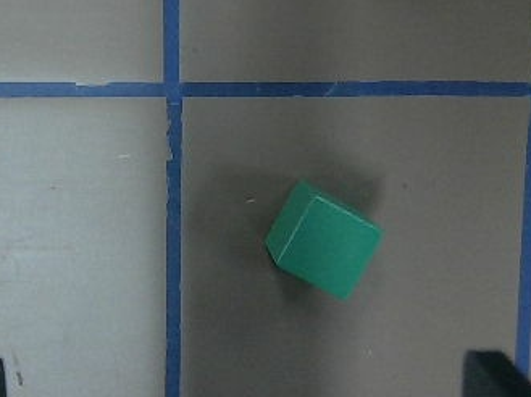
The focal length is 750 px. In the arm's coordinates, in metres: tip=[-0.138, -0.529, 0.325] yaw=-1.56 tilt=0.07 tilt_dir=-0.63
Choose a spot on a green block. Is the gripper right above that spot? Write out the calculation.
Green block: at (318, 241)
Where the gripper would land: (172, 163)
Error right in the image ~ 0.085 m
Error up in the image ~ -0.043 m
Image right, in the arm's axes = (cos(yaw), sin(yaw)) = (cos(-1.56), sin(-1.56)) = (0.011, -1.000)
Image up, in the arm's axes = (-sin(yaw), cos(yaw)) = (1.000, 0.011)
Move = error right * image right + error up * image up = 0.085 * (0.011, -1.000) + (-0.043) * (1.000, 0.011) = (-0.042, -0.085) m
New position = tip + move = (-0.138, -0.529) + (-0.042, -0.085) = (-0.180, -0.614) m
Distance to move = sqrt((-0.042)**2 + (-0.085)**2) = 0.095 m
Lined up (within 0.02 m)? 0.095 >= 0.02, so no
